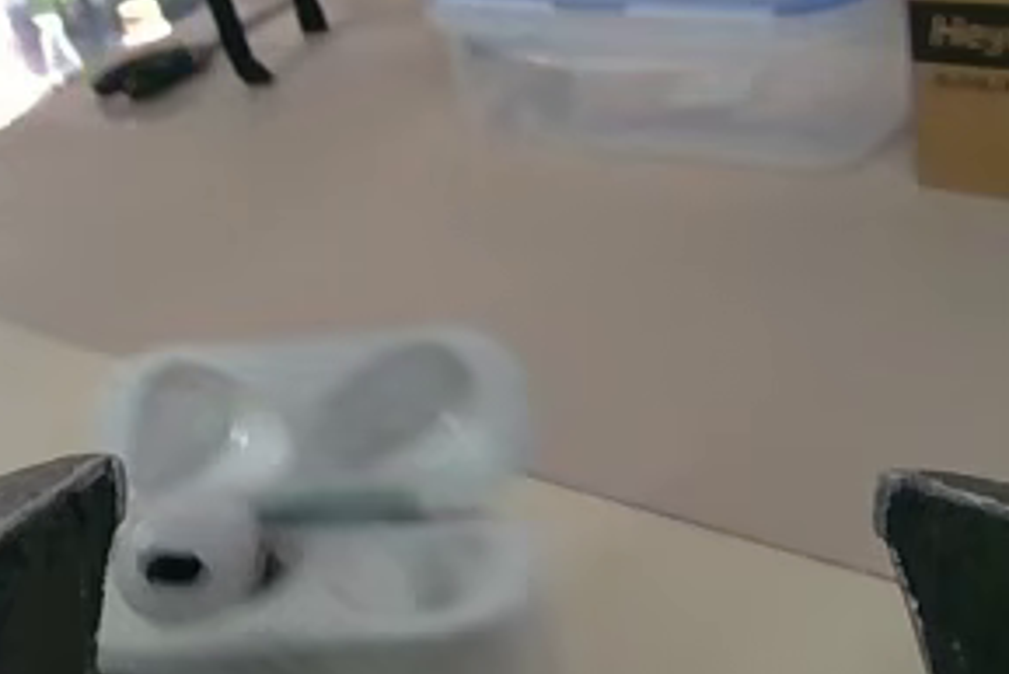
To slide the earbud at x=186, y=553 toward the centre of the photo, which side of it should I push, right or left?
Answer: left
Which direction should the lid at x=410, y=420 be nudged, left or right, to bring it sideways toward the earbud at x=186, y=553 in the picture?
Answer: left
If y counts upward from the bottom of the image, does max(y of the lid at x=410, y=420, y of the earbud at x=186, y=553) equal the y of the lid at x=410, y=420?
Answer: yes
